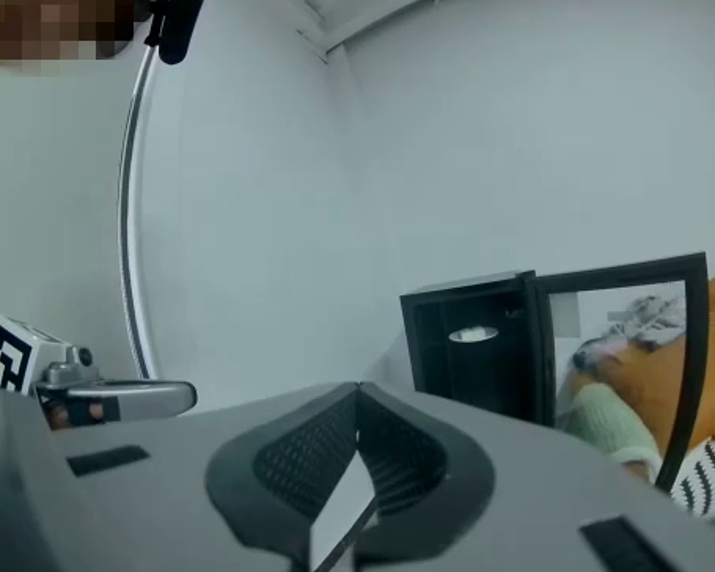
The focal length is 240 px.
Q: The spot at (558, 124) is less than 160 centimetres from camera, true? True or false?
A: true
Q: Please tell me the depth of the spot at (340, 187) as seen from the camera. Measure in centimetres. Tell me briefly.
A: The spot at (340, 187) sits 115.1 centimetres from the camera.
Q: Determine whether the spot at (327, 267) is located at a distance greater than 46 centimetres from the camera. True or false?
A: true
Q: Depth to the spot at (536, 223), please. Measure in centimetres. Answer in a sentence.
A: Along the camera's viewing axis, the spot at (536, 223) is 85.1 centimetres out.
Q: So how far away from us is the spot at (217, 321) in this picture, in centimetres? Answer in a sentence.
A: The estimated depth of the spot at (217, 321) from the camera is 55.6 centimetres.
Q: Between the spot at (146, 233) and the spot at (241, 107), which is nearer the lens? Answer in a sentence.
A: Looking at the spot at (241, 107) and the spot at (146, 233), what sits nearer the lens is the spot at (146, 233).
